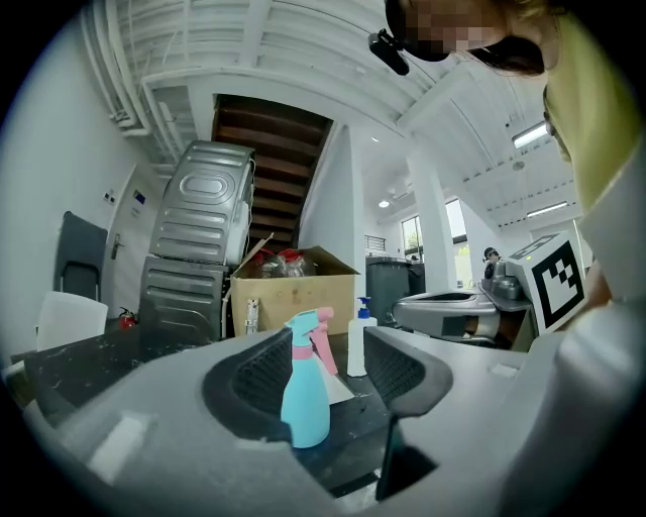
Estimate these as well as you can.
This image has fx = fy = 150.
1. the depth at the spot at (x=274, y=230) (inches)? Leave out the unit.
89.5
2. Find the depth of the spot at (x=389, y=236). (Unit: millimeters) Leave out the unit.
7673
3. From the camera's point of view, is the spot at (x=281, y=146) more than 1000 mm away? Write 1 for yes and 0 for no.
1
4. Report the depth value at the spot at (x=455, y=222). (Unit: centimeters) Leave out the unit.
542.6
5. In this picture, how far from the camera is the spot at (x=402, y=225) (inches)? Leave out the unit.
318.5
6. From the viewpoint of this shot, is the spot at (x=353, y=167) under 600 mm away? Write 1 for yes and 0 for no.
0
